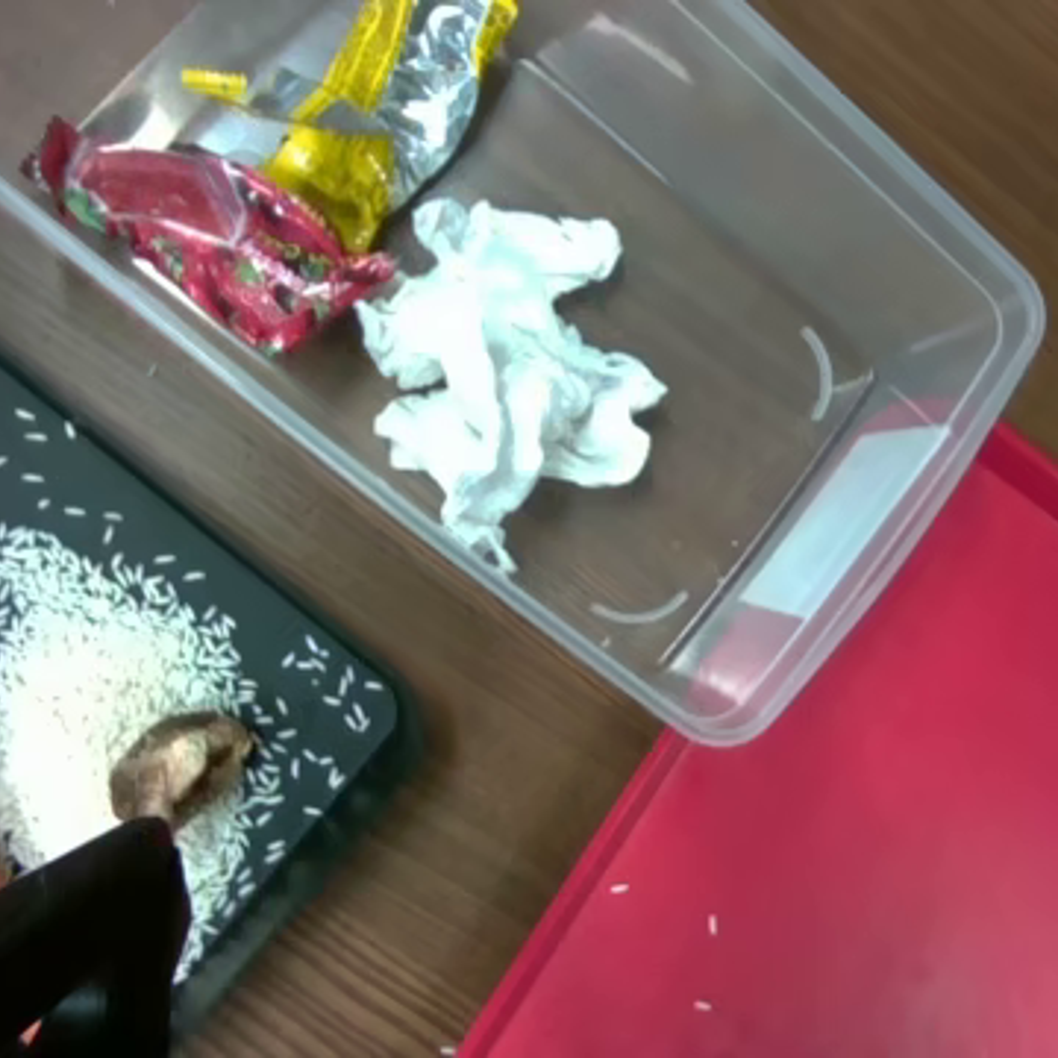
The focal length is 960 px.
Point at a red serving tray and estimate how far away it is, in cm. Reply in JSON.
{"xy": [1053, 700], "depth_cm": 41.1}
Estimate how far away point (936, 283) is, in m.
0.332
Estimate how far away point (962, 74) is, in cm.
41.8
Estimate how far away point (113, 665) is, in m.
0.327
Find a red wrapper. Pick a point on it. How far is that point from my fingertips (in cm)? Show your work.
Where the fingertips would meet: pixel (645, 869), depth ≈ 9.5 cm
Red wrapper: pixel (230, 236), depth ≈ 33.1 cm
Forward = object depth − fingertip depth = 33.1 − 9.5 = 23.6 cm
Right of the fingertips ≈ -14.7 cm
Down from the fingertips ≈ -13.6 cm
Distance = √(forward² + right² + down²) = √(23.6² + (-14.7)² + (-13.6)²) = 31.0 cm
